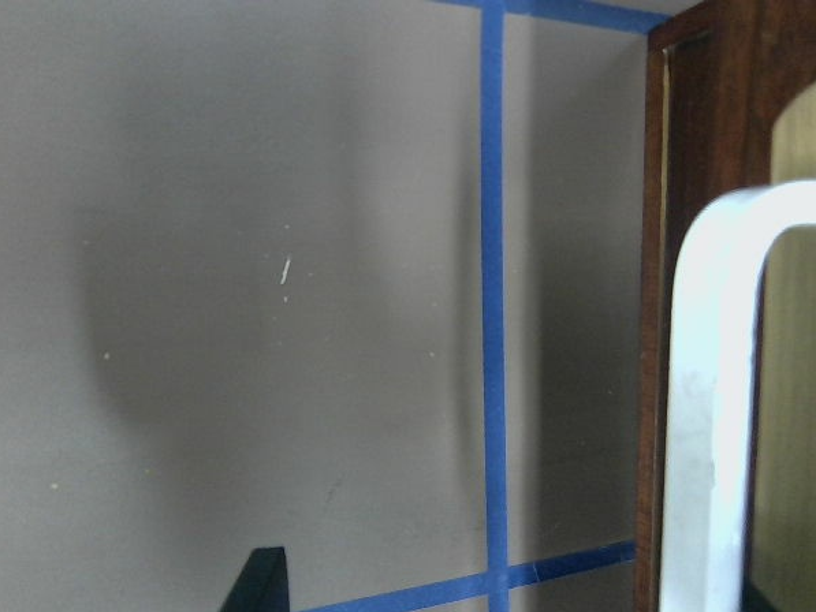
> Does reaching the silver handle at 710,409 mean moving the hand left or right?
Right.
